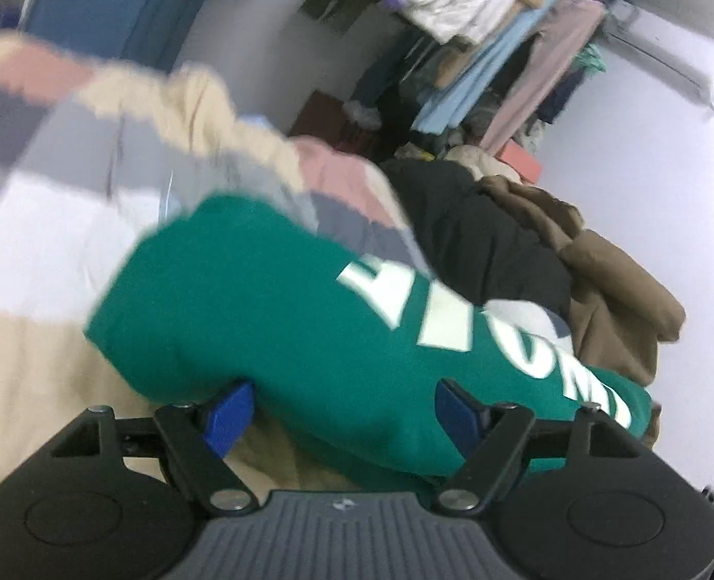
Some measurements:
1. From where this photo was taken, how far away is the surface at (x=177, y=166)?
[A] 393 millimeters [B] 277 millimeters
[A]
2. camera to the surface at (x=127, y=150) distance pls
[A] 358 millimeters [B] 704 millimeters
[A]
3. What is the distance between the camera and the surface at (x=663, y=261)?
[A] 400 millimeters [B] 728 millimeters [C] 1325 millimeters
[C]
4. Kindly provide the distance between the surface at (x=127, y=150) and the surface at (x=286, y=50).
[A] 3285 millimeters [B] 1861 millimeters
[B]
